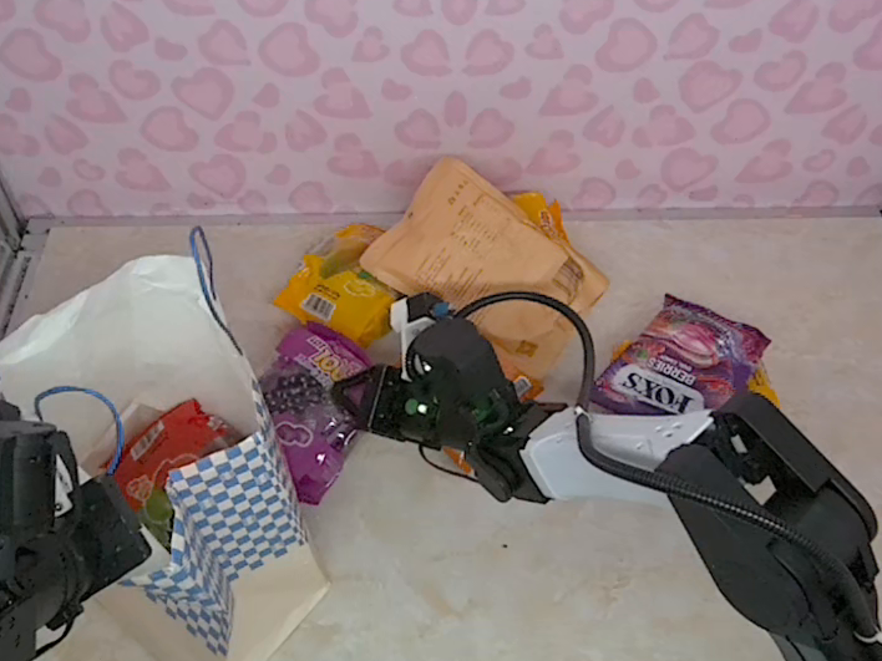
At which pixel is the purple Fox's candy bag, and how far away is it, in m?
(684, 357), 0.986 m
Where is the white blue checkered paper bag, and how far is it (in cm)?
(237, 567), 81.2 cm
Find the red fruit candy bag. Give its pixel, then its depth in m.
(151, 451), 0.929 m
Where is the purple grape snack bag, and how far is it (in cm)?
(317, 437), 92.3 cm
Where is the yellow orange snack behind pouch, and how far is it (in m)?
(532, 201), 1.178 m
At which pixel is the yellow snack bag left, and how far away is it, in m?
(330, 288), 1.087 m
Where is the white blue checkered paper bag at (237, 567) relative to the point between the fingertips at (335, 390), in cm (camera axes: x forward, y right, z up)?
-16.6, -7.3, -13.8
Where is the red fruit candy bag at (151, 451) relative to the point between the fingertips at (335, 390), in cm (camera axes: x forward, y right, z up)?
-5.0, -18.0, -5.6
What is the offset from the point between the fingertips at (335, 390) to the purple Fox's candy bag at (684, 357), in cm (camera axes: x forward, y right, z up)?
0.8, 36.8, 3.4
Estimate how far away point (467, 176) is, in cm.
110.4
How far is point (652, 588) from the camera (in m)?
0.920
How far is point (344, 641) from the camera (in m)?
0.877
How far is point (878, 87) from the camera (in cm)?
112.2
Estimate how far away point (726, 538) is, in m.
0.568
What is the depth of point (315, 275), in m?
1.105
